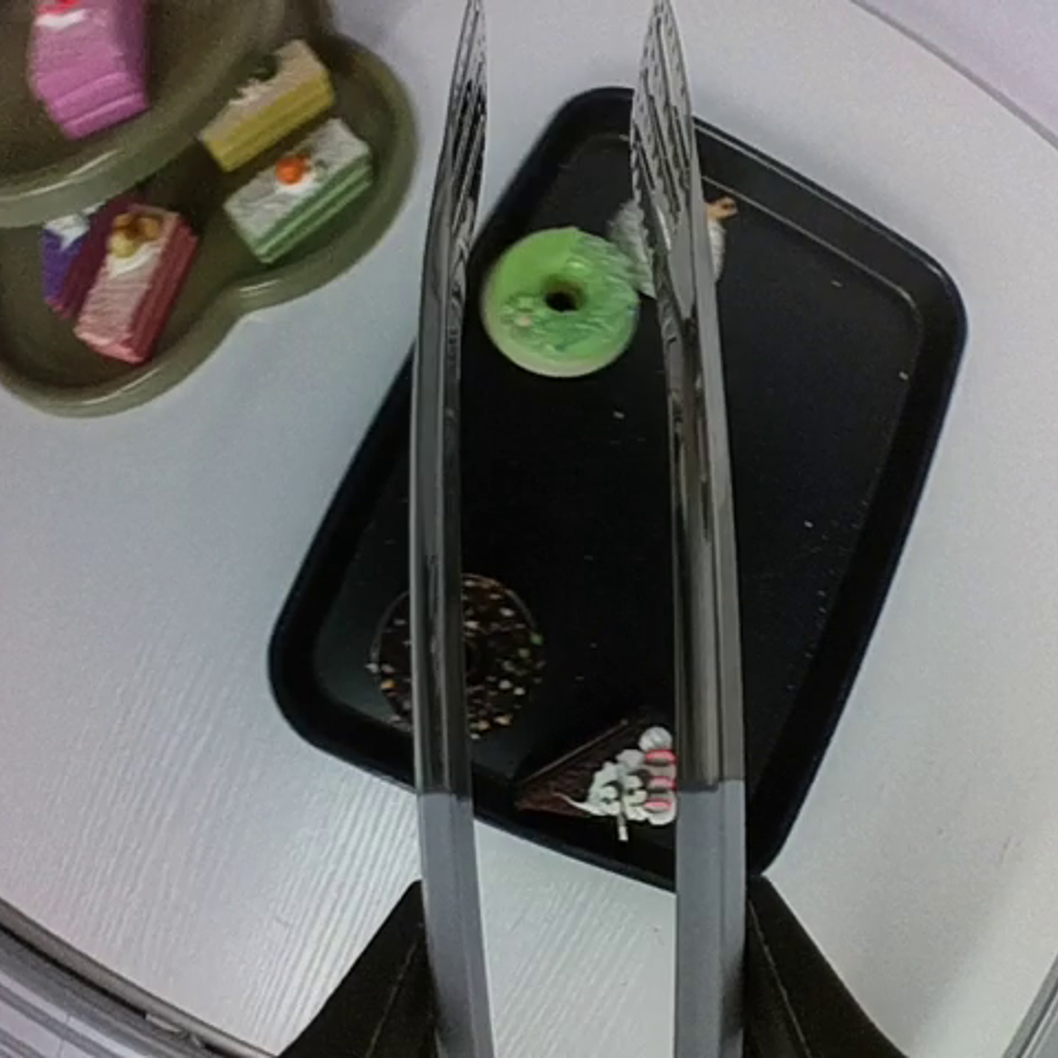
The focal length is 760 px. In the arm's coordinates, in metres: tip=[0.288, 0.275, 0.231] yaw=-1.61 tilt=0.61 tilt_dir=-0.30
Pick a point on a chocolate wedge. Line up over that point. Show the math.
Chocolate wedge: at (609, 776)
Where the gripper would land: (500, 725)
Gap right in the picture ≈ 0.043 m
Gap up in the picture ≈ -0.022 m
Picture right, in the arm's axes = (cos(yaw), sin(yaw)) = (cos(-1.61), sin(-1.61)) = (-0.039, -0.999)
Picture up, in the arm's axes = (-sin(yaw), cos(yaw)) = (0.999, -0.039)
Move = gap right × picture right + gap up × picture up = 0.043 × (-0.039, -0.999) + (-0.022) × (0.999, -0.039) = (-0.024, -0.042) m
Goal = tip + move = (0.288, 0.275) + (-0.024, -0.042) = (0.264, 0.233) m
Distance to move = √((-0.024)² + (-0.042)²) = 0.048 m
Lined up before the move (within 0.02 m)? 0.048 ≥ 0.02, so no
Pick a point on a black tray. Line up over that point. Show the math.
Black tray: at (854, 439)
Where the gripper would land: (500, 725)
Gap right in the picture ≈ 0.179 m
Gap up in the picture ≈ 0.129 m
Picture right, in the arm's axes = (cos(yaw), sin(yaw)) = (cos(-1.61), sin(-1.61)) = (-0.039, -0.999)
Picture up, in the arm's axes = (-sin(yaw), cos(yaw)) = (0.999, -0.039)
Move = gap right × picture right + gap up × picture up = 0.179 × (-0.039, -0.999) + 0.129 × (0.999, -0.039) = (0.122, -0.184) m
Goal = tip + move = (0.288, 0.275) + (0.122, -0.184) = (0.410, 0.091) m
Distance to move = √(0.122² + (-0.184)²) = 0.221 m
Lined up before the move (within 0.02 m)? 0.221 ≥ 0.02, so no
